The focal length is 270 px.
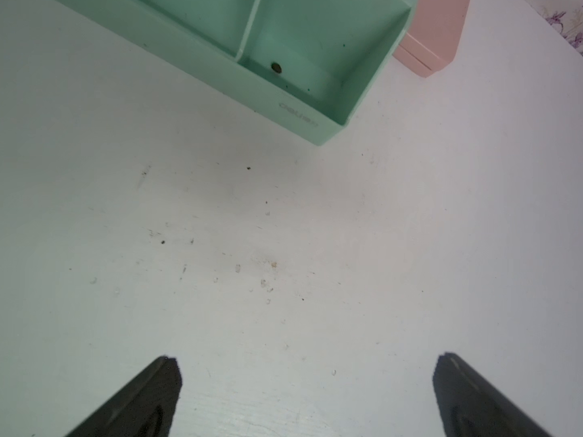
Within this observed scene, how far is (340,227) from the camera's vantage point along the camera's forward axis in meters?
0.229

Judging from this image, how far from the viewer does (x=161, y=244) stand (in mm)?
190

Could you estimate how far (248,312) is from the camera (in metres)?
0.204

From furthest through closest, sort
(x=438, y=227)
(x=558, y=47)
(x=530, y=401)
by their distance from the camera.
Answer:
(x=558, y=47), (x=530, y=401), (x=438, y=227)

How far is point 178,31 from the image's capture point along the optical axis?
0.533 feet

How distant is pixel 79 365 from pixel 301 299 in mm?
144

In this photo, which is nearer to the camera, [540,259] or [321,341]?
[321,341]

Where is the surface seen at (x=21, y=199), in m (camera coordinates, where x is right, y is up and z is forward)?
(-0.157, 0.010, 0.170)

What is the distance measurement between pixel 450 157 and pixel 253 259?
222 mm

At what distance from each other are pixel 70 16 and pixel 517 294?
45.7 cm

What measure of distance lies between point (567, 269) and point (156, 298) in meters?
0.458

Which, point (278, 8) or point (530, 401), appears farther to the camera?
point (530, 401)

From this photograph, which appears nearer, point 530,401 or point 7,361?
point 7,361

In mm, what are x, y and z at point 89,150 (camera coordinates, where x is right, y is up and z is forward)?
(-127, 40, 180)

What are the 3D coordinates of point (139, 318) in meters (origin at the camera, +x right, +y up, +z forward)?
(-0.098, -0.061, 0.184)

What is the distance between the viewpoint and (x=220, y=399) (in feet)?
0.644

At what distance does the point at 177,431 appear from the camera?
7.39 inches

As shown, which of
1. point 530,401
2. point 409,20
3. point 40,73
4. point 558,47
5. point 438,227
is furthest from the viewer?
point 558,47

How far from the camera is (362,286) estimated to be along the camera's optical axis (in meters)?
0.232

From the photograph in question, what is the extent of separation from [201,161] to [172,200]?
33 millimetres

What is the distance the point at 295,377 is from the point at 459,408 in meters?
0.154

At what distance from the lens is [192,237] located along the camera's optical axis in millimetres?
195

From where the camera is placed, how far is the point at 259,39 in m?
0.212
